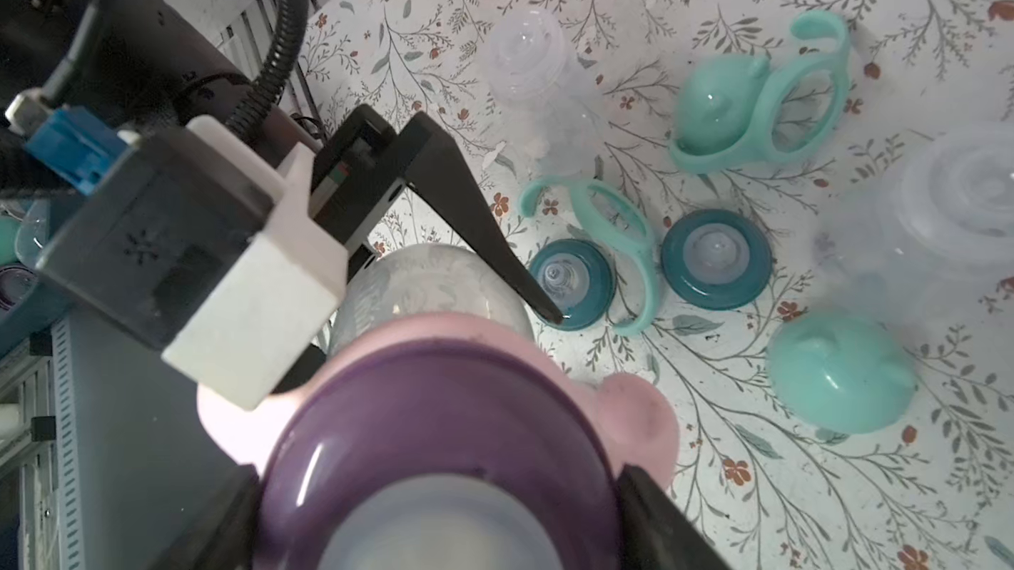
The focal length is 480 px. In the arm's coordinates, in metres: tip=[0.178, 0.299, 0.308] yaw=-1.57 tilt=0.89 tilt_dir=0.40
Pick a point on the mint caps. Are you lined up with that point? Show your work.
Mint caps: pixel (838, 362)
Where the gripper would land if it went straight down: (441, 497)
Gap right in the picture: about 0.127 m
Gap up in the picture: about 0.039 m
Picture right, in the arm's axes = (cos(yaw), sin(yaw)) = (cos(-1.57), sin(-1.57)) = (0.001, -1.000)
Picture up, in the arm's axes = (-sin(yaw), cos(yaw)) = (1.000, 0.001)
Move = gap right * picture right + gap up * picture up = 0.127 * (0.001, -1.000) + 0.039 * (1.000, 0.001) = (0.039, -0.127) m
Target = tip + move = (0.178, 0.299) + (0.039, -0.127) = (0.217, 0.172) m
Length of the move = sqrt(0.039^2 + (-0.127)^2) = 0.133 m
Lined up (within 0.02 m)? 0.133 >= 0.02, so no
